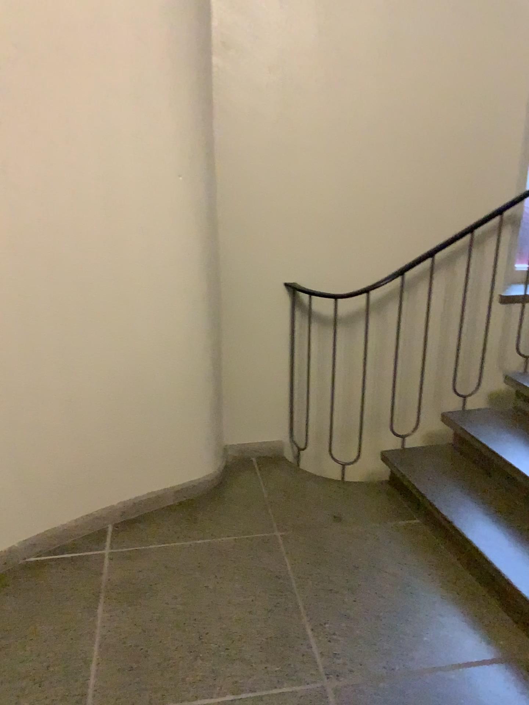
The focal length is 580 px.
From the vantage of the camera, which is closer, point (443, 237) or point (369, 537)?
point (369, 537)

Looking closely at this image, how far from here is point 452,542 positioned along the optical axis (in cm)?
226

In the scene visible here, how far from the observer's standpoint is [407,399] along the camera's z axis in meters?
3.10

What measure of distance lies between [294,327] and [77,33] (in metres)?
1.53

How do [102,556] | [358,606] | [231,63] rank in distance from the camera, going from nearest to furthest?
[358,606], [102,556], [231,63]

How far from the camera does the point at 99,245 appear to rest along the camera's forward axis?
2145mm

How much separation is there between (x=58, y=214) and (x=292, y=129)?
1.12 meters

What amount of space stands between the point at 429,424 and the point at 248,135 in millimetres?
1789

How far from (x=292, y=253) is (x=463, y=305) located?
0.95 meters

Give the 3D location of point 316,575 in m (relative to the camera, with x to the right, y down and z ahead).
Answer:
(0.20, 0.85, 2.14)

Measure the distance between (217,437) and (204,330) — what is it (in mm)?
647

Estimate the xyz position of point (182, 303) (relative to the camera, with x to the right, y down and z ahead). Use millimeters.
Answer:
(-334, -171, 2389)

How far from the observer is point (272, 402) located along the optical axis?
2.96 m

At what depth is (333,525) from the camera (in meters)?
2.44

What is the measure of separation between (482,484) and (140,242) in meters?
1.71

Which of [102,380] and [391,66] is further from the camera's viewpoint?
[391,66]

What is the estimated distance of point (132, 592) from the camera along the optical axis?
205cm

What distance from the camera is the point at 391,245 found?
111 inches

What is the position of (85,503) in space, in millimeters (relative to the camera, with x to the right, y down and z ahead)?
(-729, 653, 2389)

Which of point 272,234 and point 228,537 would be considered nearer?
point 228,537

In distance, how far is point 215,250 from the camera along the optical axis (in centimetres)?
267

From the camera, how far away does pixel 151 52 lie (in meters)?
2.07

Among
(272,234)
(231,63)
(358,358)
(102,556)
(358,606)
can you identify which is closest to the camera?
(358,606)
